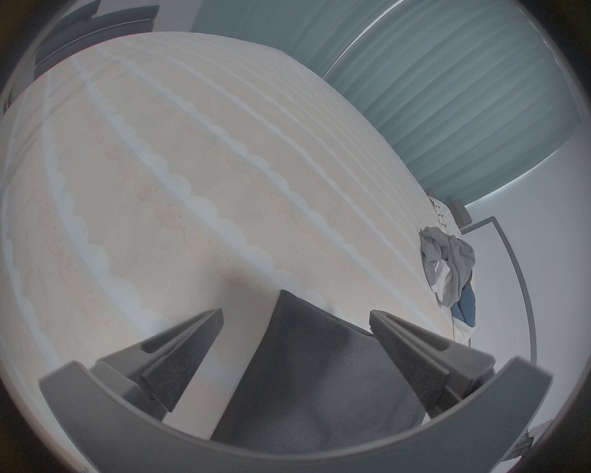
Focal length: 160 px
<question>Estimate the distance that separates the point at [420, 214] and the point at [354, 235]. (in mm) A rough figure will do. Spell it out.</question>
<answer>five hundred fourteen millimetres</answer>
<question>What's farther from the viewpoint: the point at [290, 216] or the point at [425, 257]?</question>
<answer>the point at [425, 257]</answer>
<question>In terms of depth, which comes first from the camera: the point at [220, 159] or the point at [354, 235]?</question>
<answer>the point at [220, 159]</answer>
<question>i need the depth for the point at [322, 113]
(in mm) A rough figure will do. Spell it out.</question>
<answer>three hundred forty millimetres</answer>
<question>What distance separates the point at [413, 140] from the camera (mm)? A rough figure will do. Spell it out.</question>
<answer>nine hundred sixty-one millimetres</answer>
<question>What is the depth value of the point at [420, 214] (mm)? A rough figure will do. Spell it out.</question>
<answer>five hundred five millimetres</answer>
